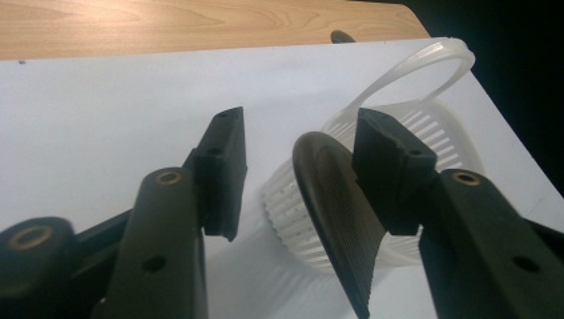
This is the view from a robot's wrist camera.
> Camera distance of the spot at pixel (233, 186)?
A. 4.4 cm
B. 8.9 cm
B. 8.9 cm
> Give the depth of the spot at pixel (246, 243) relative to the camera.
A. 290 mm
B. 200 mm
B. 200 mm
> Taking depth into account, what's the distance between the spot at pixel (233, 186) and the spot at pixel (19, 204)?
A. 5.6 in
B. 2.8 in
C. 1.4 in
A. 5.6 in
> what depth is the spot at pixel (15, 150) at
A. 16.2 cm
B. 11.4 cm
A. 16.2 cm
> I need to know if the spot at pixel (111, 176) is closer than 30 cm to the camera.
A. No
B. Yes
B. Yes
